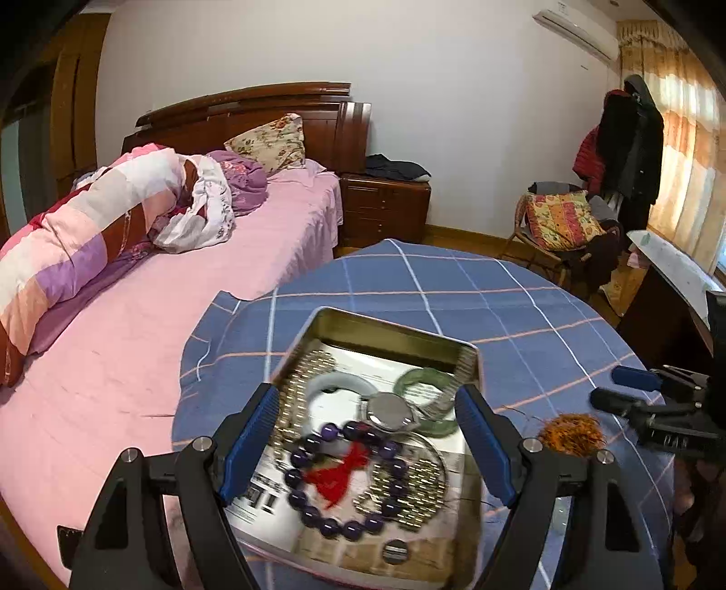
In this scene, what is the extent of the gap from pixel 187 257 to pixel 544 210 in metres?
1.59

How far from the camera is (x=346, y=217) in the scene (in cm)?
160.1

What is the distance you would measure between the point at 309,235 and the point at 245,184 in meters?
0.35

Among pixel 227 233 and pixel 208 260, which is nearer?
pixel 208 260

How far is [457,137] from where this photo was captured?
160.2 cm

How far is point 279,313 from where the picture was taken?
0.957 ft

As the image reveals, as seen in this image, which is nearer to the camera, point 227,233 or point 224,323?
point 224,323

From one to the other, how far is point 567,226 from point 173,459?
5.190ft

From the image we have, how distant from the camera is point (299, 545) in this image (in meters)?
0.12

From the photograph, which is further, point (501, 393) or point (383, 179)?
point (383, 179)

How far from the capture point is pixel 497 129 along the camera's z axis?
5.015ft

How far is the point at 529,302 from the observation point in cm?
36.9

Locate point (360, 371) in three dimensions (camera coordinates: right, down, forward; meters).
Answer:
(-0.004, 0.052, 0.248)

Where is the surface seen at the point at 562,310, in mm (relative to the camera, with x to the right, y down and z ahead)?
(308, -5, 360)

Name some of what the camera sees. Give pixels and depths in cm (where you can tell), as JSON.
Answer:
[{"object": "nightstand", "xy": [386, 209], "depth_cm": 156.7}, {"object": "round table", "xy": [454, 291], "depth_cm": 36.7}, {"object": "purple bead bracelet", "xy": [318, 454]}, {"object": "gold tin", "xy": [395, 327], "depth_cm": 23.9}, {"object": "gold bead chain", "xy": [412, 497]}, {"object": "chair", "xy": [522, 237], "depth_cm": 120.1}]

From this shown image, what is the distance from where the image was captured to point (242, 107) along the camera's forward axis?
1.32m

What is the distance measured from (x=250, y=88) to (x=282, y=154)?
2.263 ft

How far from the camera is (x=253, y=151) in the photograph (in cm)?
127.2
